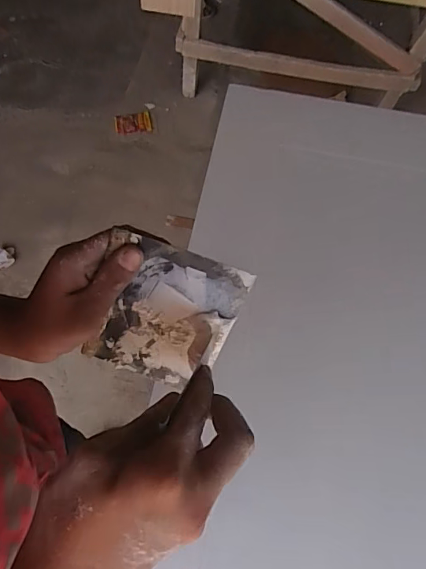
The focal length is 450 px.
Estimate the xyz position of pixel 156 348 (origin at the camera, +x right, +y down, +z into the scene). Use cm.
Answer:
(-4.7, 4.8, 34.8)

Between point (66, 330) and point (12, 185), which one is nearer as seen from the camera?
point (66, 330)

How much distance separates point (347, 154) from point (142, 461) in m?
0.674

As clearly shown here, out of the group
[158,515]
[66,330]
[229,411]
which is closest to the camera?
[158,515]

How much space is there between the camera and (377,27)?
57.62 inches

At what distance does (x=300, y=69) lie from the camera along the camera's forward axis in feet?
5.225

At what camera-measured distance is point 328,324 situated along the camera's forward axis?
821 mm

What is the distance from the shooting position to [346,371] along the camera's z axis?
797mm

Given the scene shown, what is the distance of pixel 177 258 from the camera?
12.04 inches

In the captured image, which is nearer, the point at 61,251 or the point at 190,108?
the point at 61,251

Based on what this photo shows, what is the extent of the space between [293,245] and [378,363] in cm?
24.2

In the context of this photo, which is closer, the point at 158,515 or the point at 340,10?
the point at 158,515

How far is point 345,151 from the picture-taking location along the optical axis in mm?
775

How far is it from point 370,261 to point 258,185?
23.3 cm

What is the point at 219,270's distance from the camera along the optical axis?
307 millimetres

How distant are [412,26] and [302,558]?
147.2cm

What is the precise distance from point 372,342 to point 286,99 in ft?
1.435

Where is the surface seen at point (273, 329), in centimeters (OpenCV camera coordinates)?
(9.5, 7.6, 82.0)

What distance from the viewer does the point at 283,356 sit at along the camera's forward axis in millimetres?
806

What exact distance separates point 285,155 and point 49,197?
1206 mm

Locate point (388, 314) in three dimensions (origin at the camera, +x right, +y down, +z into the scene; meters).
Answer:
(0.285, 0.046, 0.812)

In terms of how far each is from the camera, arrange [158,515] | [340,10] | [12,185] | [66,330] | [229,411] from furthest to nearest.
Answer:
[12,185] → [340,10] → [66,330] → [229,411] → [158,515]

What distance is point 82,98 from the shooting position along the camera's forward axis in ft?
5.833
